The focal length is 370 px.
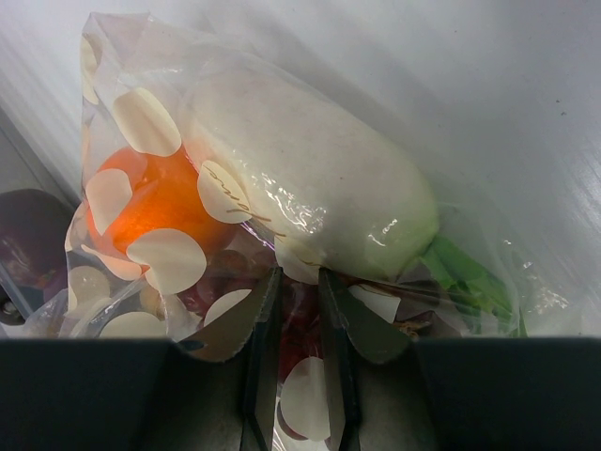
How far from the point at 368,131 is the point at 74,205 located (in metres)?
0.337

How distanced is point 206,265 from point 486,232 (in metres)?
0.111

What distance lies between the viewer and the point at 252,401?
8.0 cm

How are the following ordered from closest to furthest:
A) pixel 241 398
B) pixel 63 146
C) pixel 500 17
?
1. pixel 241 398
2. pixel 500 17
3. pixel 63 146

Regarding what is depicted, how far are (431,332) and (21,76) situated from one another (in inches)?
16.15

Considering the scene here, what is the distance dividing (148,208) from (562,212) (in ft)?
0.502

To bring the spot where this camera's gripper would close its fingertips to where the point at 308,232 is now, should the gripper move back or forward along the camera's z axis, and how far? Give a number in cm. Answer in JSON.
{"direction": "back", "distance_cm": 2.7}

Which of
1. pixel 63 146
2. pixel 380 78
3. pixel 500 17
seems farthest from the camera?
pixel 63 146

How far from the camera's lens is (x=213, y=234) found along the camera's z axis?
14.3cm

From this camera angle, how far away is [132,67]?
0.148 metres

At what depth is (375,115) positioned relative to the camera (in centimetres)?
15.7

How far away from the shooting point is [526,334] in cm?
14.7

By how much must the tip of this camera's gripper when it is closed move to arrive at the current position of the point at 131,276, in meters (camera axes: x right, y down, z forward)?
(-0.069, 0.000, 0.001)

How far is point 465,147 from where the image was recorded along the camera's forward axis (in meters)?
0.141

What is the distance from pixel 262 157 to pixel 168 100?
5.1 centimetres

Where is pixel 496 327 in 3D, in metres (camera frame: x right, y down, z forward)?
(0.070, 0.036, 0.133)

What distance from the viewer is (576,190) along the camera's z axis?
0.410 ft

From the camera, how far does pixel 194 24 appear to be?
199 millimetres

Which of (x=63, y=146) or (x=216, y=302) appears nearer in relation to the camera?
(x=216, y=302)

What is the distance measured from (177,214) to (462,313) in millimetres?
112

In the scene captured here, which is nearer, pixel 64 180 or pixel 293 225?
pixel 293 225

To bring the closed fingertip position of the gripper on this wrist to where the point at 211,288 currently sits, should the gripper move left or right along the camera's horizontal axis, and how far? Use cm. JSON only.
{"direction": "left", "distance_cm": 3.4}

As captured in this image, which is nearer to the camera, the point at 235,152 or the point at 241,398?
the point at 241,398

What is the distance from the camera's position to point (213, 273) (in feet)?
0.464

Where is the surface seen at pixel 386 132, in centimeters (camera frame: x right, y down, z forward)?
(3.5, -4.2, 15.7)

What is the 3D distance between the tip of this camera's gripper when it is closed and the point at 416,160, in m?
0.069

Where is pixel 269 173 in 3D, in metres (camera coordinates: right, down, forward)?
(-0.012, -0.019, 0.124)
